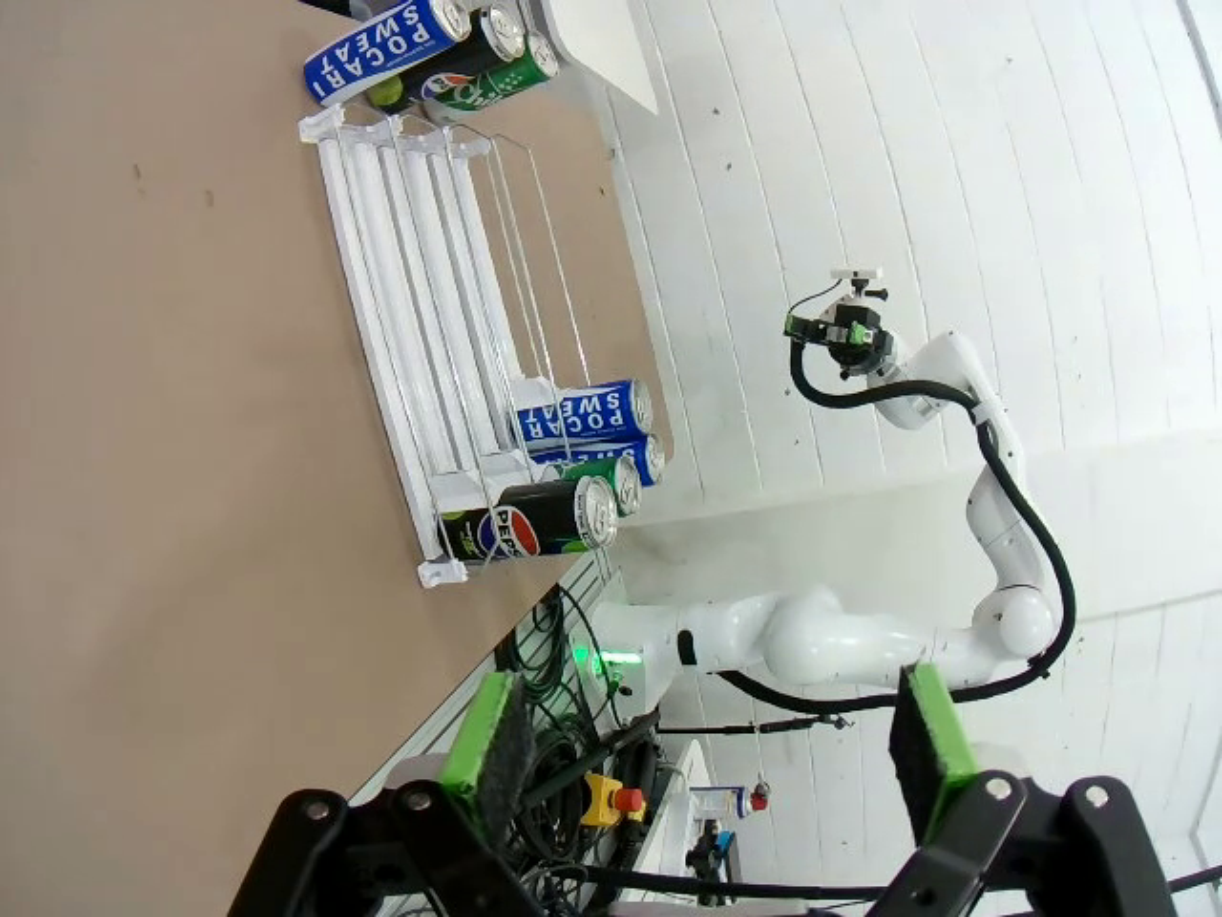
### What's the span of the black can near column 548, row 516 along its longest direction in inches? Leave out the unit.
5.3

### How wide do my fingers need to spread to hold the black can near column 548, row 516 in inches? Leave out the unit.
2.0

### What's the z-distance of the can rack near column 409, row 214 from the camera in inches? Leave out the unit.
21.8

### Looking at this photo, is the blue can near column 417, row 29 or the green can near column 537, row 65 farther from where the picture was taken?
green can

